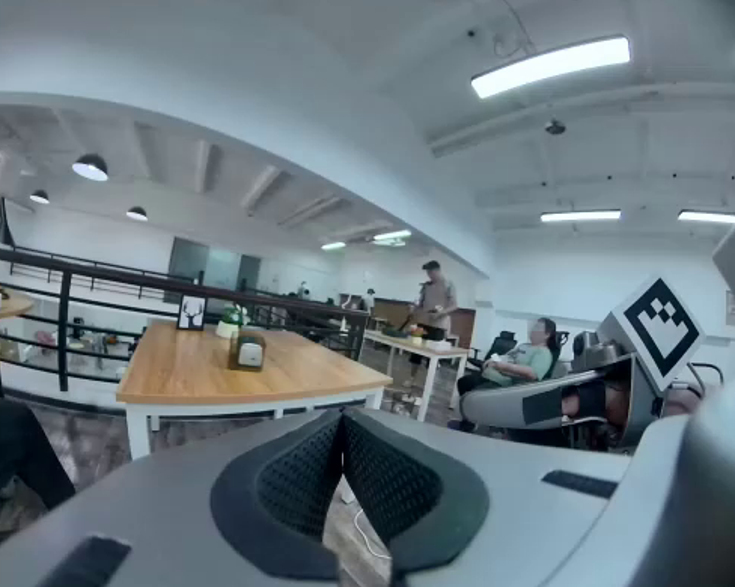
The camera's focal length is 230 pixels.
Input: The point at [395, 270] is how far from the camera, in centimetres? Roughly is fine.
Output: About 620 centimetres.
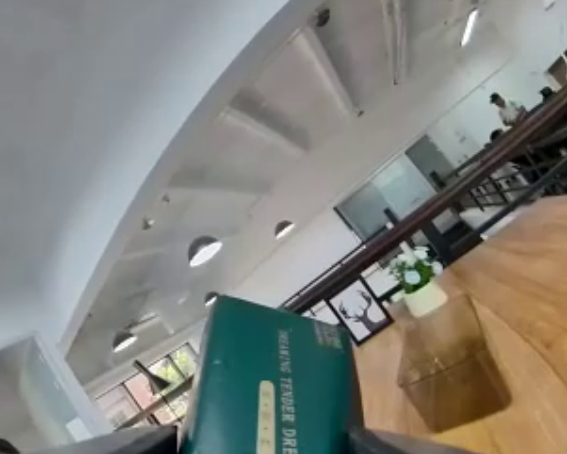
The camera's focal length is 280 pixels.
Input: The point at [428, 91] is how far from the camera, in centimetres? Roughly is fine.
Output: About 547 centimetres.
